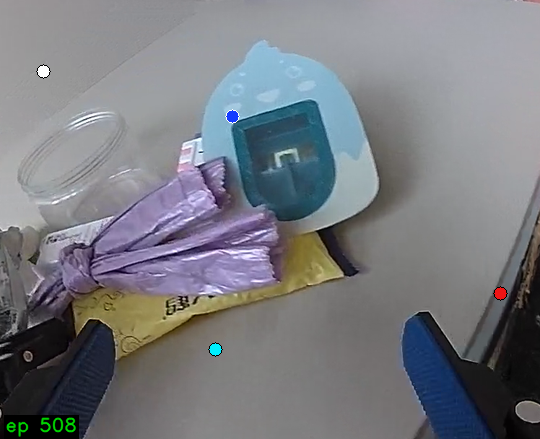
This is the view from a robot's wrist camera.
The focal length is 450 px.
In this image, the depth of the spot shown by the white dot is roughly 45.5 cm.
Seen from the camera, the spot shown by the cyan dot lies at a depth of 19.6 cm.
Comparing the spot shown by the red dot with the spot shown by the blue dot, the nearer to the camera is the spot shown by the red dot.
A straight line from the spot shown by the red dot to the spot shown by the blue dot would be 15.6 cm long.
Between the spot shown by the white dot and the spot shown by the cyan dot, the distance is 42.4 cm.
